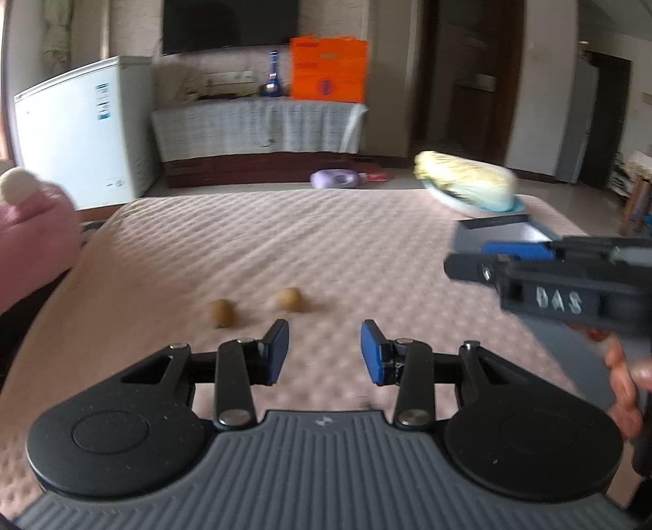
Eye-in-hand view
<question>How far into the scene is the spot at x=474, y=248, counting from the camera (cm)?</question>
<answer>It's 34.7 cm away.</answer>
<question>Please report the distance between the lens and the spot at x=235, y=394. Use cm.</question>
<answer>The camera is 6.8 cm from the spot at x=235, y=394.</answer>
<question>Is the spot at x=309, y=378 less than 52 cm away from where the picture was taken?</question>
<answer>yes</answer>
<question>How far does the camera sit from the spot at x=152, y=336 (cm)?</question>
<answer>About 24.3 cm from the camera.</answer>
<question>What distance is the spot at x=449, y=54 from the camera at (cm)?</question>
<answer>It's about 278.4 cm away.</answer>
<question>what is distance of the spot at x=501, y=351 to the camera
Use cm.</question>
<answer>Around 25.0 cm.</answer>
<question>Give me the depth of the spot at x=326, y=157. Use cm.</question>
<answer>About 174.8 cm.</answer>
<question>how far is the spot at x=501, y=351 from the spot at x=309, y=378 in real life
Use cm.</question>
<answer>It comes to 18.5 cm.</answer>
